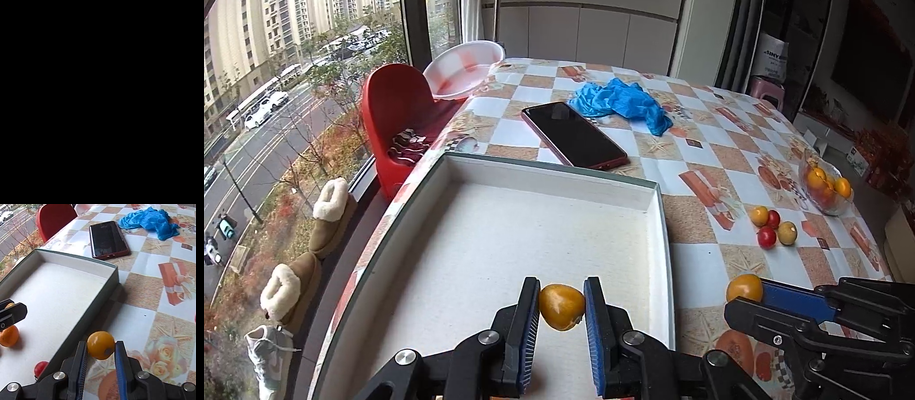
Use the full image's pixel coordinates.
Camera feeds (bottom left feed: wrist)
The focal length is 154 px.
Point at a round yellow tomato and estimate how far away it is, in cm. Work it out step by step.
Pixel: (101, 345)
Edge pixels: (86, 345), (115, 345)
Size in pixels = 115 - 86 = 29 px
Real size ~ 2.2 cm
Depth = focal length * real size / size in pixels = 154 * 2.2 / 29 = 11.7 cm
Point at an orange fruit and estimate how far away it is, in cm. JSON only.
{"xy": [8, 335], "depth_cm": 19.1}
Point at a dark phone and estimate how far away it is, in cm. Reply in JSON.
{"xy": [108, 239], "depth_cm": 32.0}
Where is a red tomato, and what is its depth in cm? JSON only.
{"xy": [40, 368], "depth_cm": 15.6}
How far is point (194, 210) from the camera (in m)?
0.388
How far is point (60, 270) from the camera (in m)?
0.294
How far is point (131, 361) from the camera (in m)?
0.093
